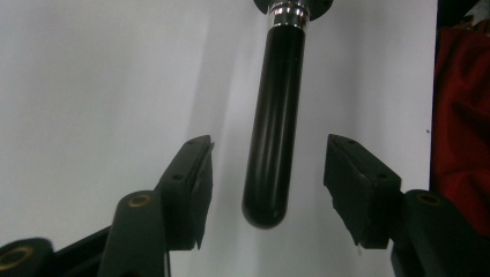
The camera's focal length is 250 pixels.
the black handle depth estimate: 8.6 centimetres
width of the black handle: 1.5 centimetres
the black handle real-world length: 8.0 centimetres
